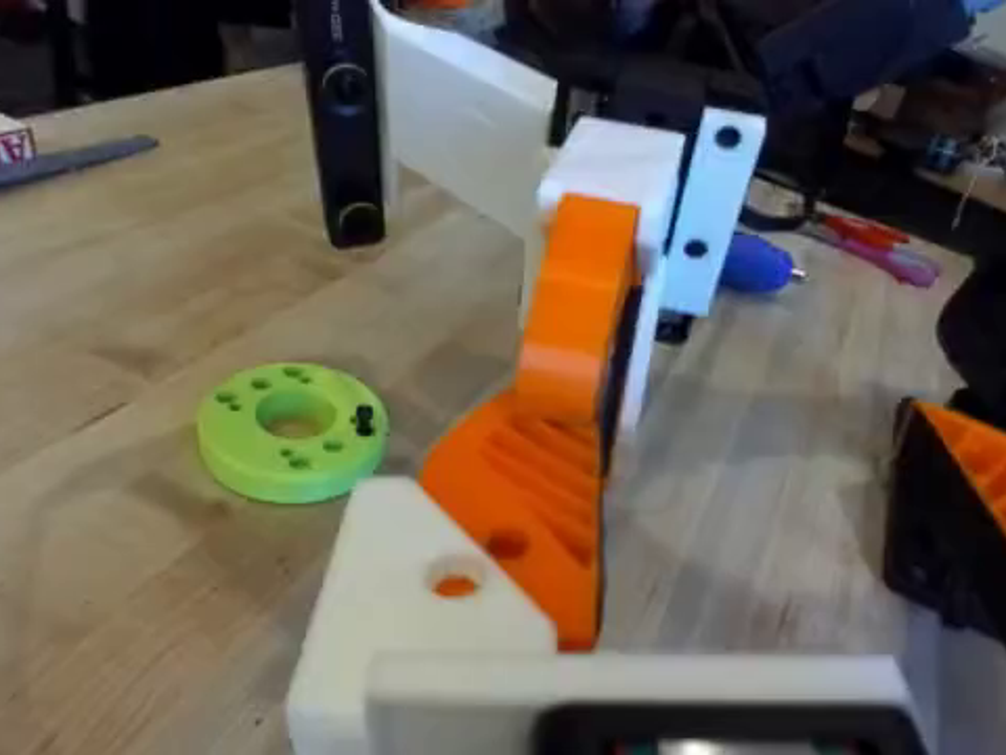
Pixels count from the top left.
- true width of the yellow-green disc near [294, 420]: 87 mm
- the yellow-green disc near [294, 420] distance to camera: 399 mm
